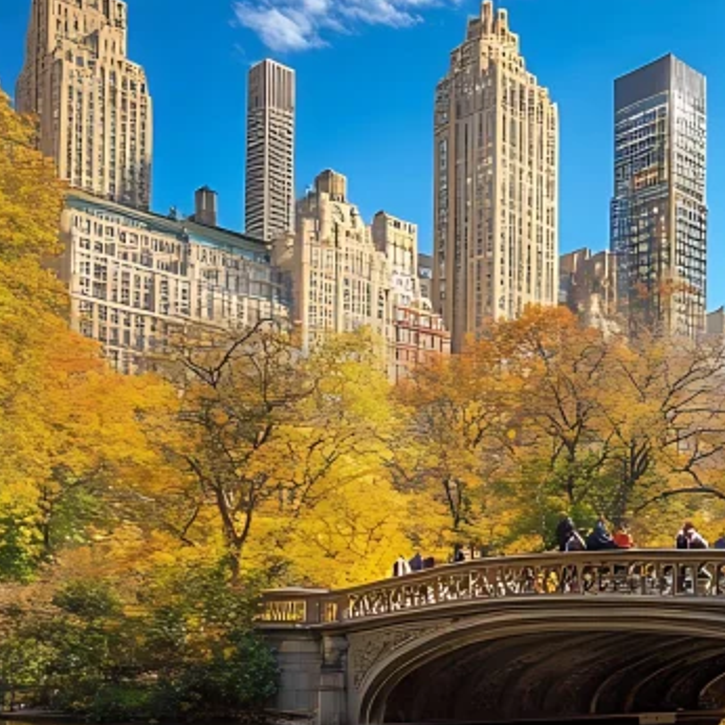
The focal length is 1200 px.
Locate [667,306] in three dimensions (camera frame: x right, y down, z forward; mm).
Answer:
(9385, -1693, 36481)

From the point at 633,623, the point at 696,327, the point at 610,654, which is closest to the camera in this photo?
the point at 633,623

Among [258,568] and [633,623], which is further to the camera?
[258,568]

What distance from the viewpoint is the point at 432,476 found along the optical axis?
35.3 metres

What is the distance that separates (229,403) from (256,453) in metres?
1.37

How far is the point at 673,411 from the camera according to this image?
31672 mm

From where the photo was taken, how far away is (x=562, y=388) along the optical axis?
106 feet

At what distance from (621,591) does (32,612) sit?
47.1 feet

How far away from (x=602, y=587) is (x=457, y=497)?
47.1 ft

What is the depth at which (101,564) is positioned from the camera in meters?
28.8

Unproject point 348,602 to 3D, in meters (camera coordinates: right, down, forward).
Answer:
(-0.27, 5.17, 25.86)

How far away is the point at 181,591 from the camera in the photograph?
2735 cm

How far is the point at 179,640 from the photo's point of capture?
88.3ft

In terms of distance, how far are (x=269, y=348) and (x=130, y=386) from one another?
24.6ft

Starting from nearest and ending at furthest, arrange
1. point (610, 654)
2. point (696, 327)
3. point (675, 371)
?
point (610, 654)
point (675, 371)
point (696, 327)

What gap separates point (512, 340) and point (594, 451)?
4037 mm

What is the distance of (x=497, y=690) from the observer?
27.2 meters

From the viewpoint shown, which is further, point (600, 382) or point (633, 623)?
point (600, 382)

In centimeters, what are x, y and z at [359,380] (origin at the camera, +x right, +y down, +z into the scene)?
(-4, 46, 2989)

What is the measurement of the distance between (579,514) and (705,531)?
22.8 ft

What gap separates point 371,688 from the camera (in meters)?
24.7

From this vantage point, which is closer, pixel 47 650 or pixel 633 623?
pixel 633 623

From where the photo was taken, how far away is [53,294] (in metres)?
28.4
